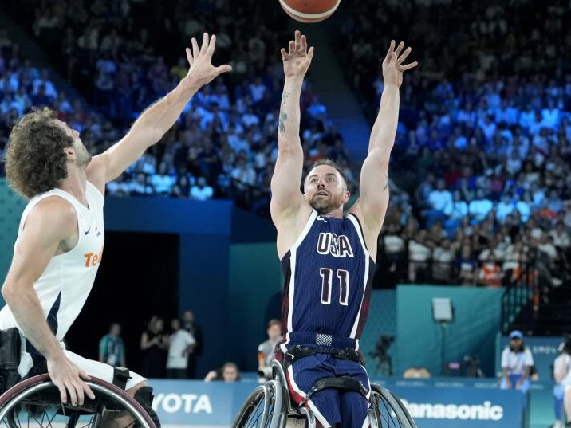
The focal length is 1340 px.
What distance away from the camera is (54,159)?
6072 millimetres

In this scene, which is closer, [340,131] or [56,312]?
[56,312]

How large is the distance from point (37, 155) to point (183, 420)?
14651 mm

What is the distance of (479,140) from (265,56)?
5.84 metres

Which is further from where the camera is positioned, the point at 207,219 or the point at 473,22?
the point at 473,22

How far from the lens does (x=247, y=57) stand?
31.0m

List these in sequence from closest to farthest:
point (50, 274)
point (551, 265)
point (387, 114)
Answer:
point (50, 274), point (387, 114), point (551, 265)

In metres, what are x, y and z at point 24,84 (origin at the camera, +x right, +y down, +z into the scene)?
(-5.25, -2.61, 27.00)

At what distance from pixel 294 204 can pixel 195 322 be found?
1862 cm

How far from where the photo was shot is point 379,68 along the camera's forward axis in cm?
3099

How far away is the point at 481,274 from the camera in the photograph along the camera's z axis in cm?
2398

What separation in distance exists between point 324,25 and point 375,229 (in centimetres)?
2576

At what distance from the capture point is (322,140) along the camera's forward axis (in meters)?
28.3

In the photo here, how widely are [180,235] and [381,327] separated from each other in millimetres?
4256

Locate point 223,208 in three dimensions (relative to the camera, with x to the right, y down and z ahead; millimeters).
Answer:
(-1193, -108, 25945)

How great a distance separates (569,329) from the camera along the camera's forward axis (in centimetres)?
2317

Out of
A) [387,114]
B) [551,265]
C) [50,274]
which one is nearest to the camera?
[50,274]

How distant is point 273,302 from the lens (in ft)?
88.5

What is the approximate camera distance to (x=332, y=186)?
7197mm

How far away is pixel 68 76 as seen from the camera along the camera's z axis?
29.2 metres

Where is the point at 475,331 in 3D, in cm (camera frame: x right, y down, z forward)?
(338, 210, 2389)

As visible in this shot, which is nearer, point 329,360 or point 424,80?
point 329,360

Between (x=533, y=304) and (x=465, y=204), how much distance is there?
3641 millimetres
